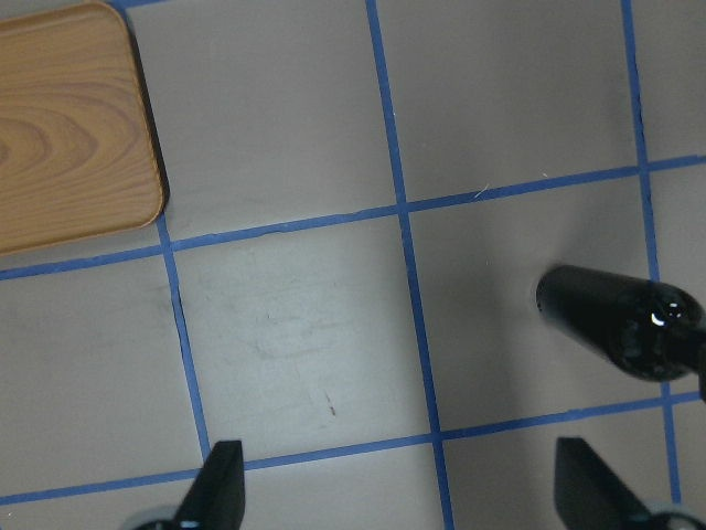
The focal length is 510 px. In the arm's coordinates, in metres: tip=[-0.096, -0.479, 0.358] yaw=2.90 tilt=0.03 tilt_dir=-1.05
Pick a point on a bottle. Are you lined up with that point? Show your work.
Bottle: at (643, 325)
Where the gripper would land: (375, 293)
Error right in the image ≈ 0.178 m
Error up in the image ≈ 0.001 m
Image right, in the arm's axes = (cos(yaw), sin(yaw)) = (cos(2.90), sin(2.90)) = (-0.971, 0.239)
Image up, in the arm's axes = (-sin(yaw), cos(yaw)) = (-0.239, -0.971)
Move = error right × image right + error up × image up = 0.178 × (-0.971, 0.239) + 0.001 × (-0.239, -0.971) = (-0.173, 0.042) m
Target = tip + move = (-0.096, -0.479) + (-0.173, 0.042) = (-0.269, -0.437) m
Length of the move = √((-0.173)² + 0.042²) = 0.178 m
Lined up (within 0.02 m)? 0.178 ≥ 0.02, so no
